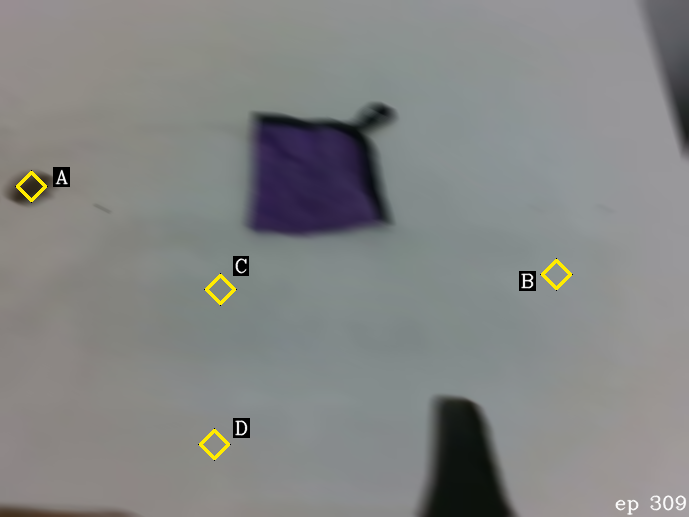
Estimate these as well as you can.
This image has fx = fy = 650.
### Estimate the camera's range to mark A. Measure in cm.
56.9 centimeters

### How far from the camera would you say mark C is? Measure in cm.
52.5 centimeters

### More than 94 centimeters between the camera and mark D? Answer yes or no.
no

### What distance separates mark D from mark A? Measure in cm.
28.2 centimeters

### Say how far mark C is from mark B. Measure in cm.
27.2 centimeters

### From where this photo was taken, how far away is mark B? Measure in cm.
53.6 centimeters

